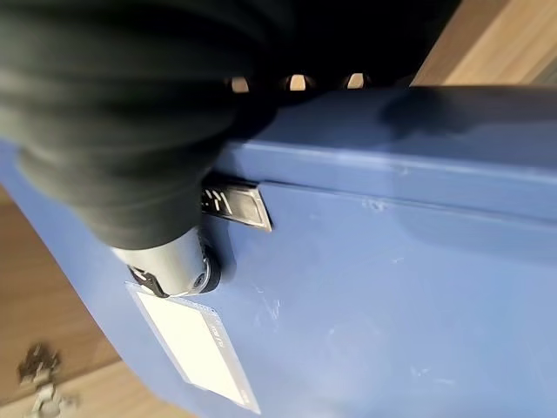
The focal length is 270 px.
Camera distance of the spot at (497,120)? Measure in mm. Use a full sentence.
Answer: From where the picture was taken, the spot at (497,120) is about 64 mm away.
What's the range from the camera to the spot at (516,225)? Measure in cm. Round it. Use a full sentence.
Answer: In this image, the depth of the spot at (516,225) is roughly 6 cm.
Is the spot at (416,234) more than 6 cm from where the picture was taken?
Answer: yes
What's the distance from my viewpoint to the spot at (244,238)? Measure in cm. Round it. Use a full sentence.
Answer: The distance from the camera to the spot at (244,238) is 9 cm.
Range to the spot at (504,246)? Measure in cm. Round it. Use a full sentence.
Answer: The spot at (504,246) appears at a camera distance of 7 cm.
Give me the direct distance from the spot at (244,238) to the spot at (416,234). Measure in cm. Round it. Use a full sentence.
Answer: Measured point to point, the spot at (244,238) and the spot at (416,234) are 5 cm apart.
